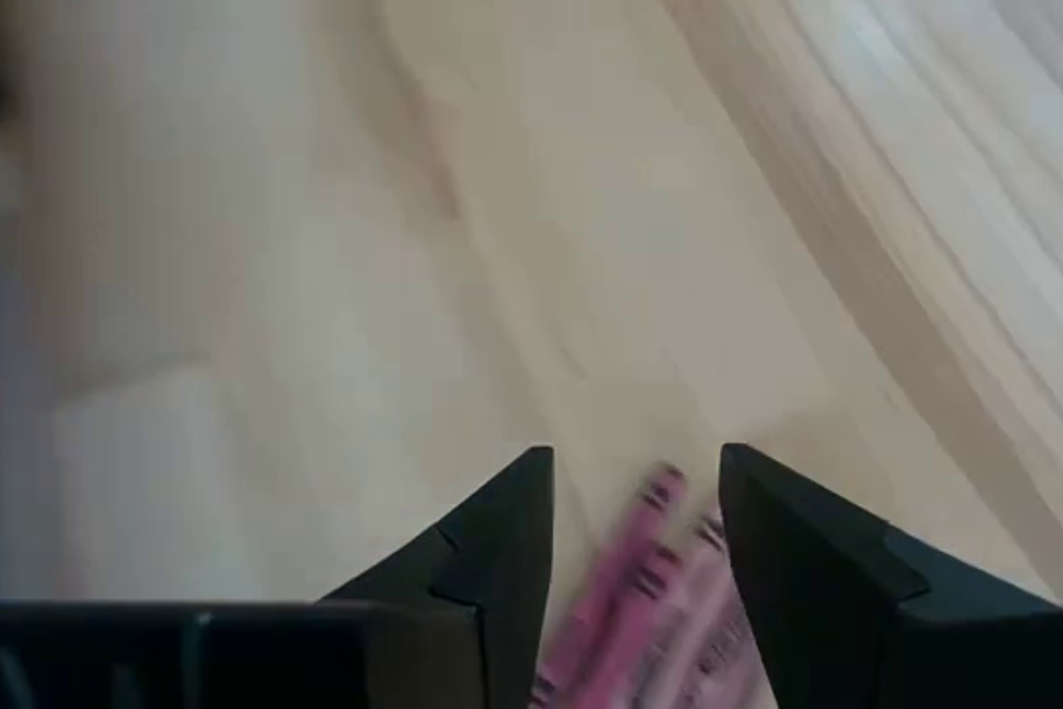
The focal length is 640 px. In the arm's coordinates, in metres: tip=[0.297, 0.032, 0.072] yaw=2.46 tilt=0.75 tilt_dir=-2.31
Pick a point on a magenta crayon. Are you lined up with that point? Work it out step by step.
Magenta crayon: at (581, 631)
Going straight down, the gripper lands at: (604, 531)
Error right in the image ≈ -0.007 m
Error up in the image ≈ -0.028 m
Image right, in the arm's axes = (cos(yaw), sin(yaw)) = (cos(2.46), sin(2.46)) = (-0.777, 0.630)
Image up, in the arm's axes = (-sin(yaw), cos(yaw)) = (-0.630, -0.777)
Move = error right × image right + error up × image up = -0.007 × (-0.777, 0.630) + (-0.028) × (-0.630, -0.777) = (0.023, 0.017) m
New position = tip + move = (0.297, 0.032) + (0.023, 0.017) = (0.320, 0.049) m
Distance to move = √(0.023² + 0.017²) = 0.029 m
Lined up (within 0.02 m)? 0.029 ≥ 0.02, so no
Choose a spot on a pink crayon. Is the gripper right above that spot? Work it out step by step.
Pink crayon: at (699, 591)
Going straight down, the gripper lands at: (604, 531)
Error right in the image ≈ 0.027 m
Error up in the image ≈ -0.017 m
Image right, in the arm's axes = (cos(yaw), sin(yaw)) = (cos(2.46), sin(2.46)) = (-0.777, 0.630)
Image up, in the arm's axes = (-sin(yaw), cos(yaw)) = (-0.630, -0.777)
Move = error right × image right + error up × image up = 0.027 × (-0.777, 0.630) + (-0.017) × (-0.630, -0.777) = (-0.010, 0.030) m
New position = tip + move = (0.297, 0.032) + (-0.010, 0.030) = (0.287, 0.062) m
Distance to move = √((-0.010)² + 0.030²) = 0.032 m
Lined up (within 0.02 m)? 0.032 ≥ 0.02, so no
